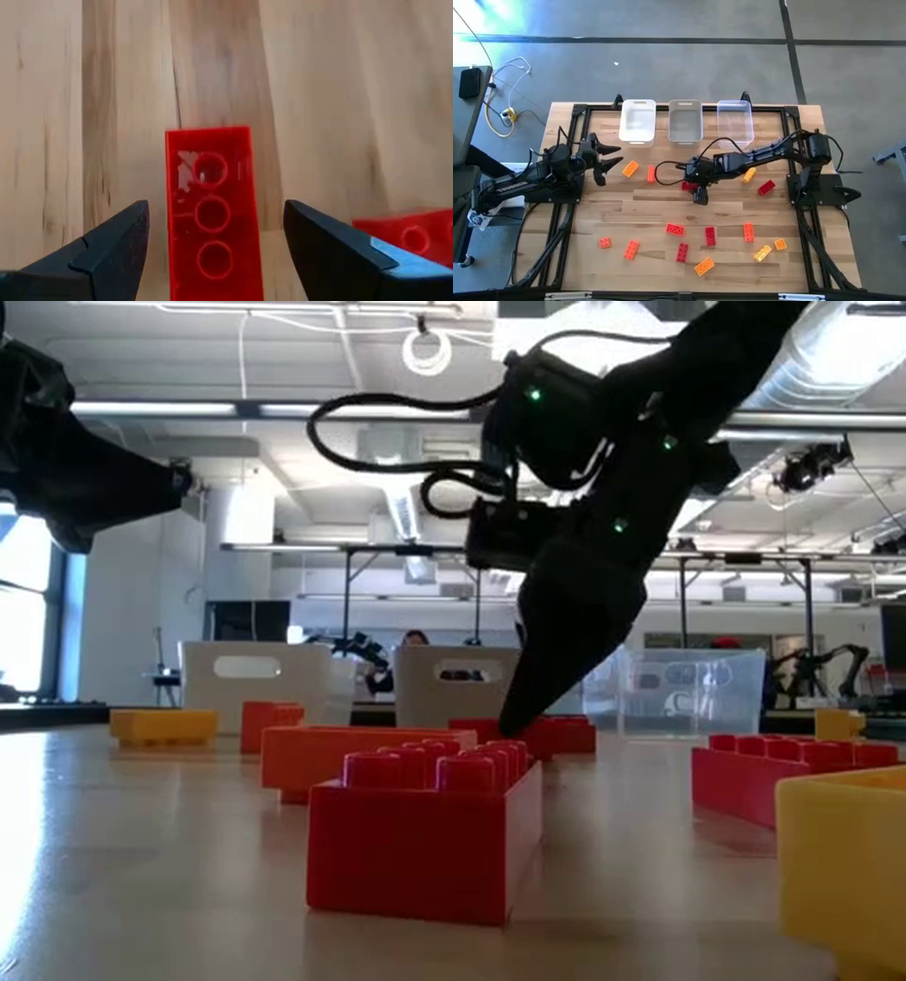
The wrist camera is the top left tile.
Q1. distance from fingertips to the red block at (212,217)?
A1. 6 mm

